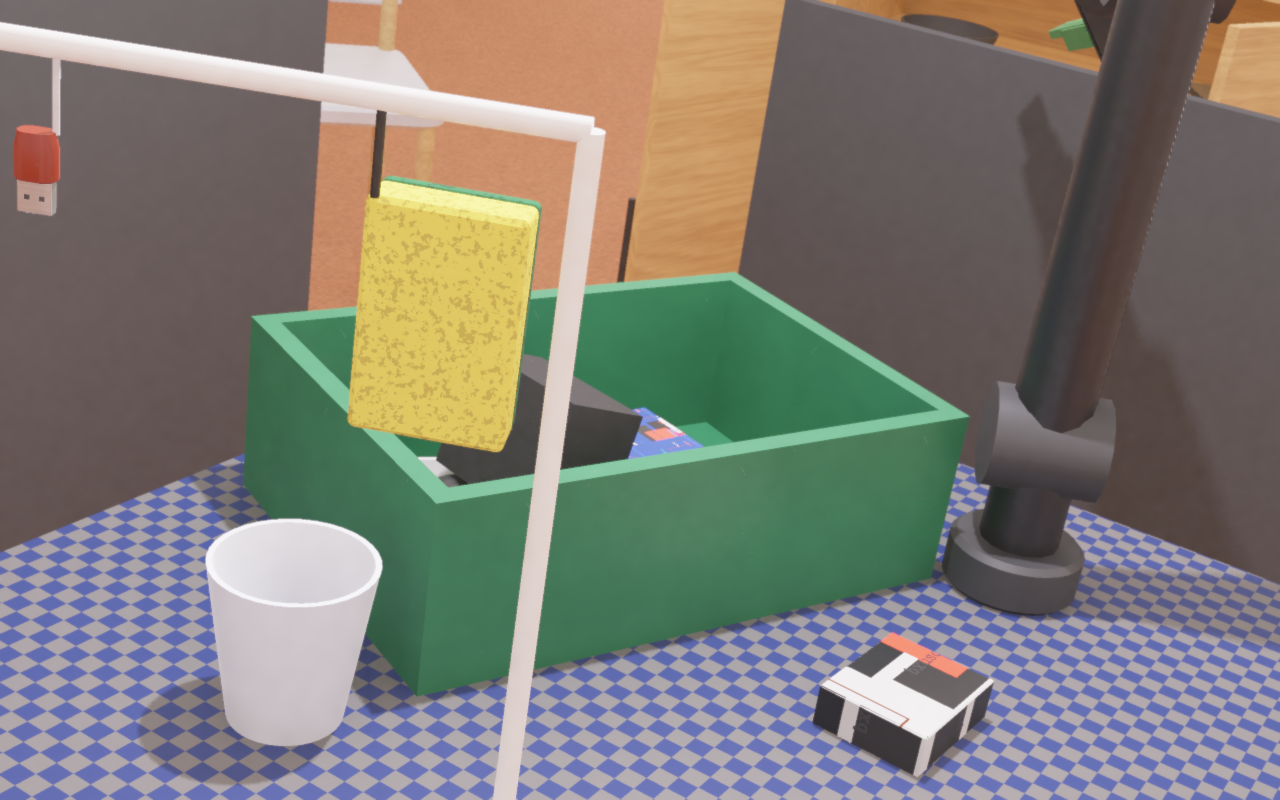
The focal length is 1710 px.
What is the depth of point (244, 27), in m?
1.478
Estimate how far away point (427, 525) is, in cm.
89.9
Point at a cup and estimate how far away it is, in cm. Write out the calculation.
Position in the image: (285, 643)
Opposite edges: (288, 519), (316, 740)
Size in the image = √((316 - 288)² + (740 - 519)²) = 223 px
True size ≈ 11.7 cm
Distance from the camera = focal length × true size / size in the image = 1710 × 11.7 / 223 = 89.7 cm
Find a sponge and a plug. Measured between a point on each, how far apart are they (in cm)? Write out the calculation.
Sponge: pixel (442, 312), depth ≈ 58.9 cm
Plug: pixel (36, 169), depth ≈ 57.7 cm
Offset across the image ≈ 14.4 cm
Depth offset = 58.9 - 57.7 = 1.2 cm
Total distance = √(offset across the image² + depth offset²) = √(14.4² + 1.2²) = 14.4 cm
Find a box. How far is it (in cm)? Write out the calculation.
Position in the image: (903, 703)
Opposite edges: (841, 670), (964, 734)
Size in the image = √((964 - 841)² + (734 - 670)²) = 139 px
True size ≈ 7.7 cm
Distance from the camera = focal length × true size / size in the image = 1710 × 7.7 / 139 = 94.7 cm
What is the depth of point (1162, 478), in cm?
155.7
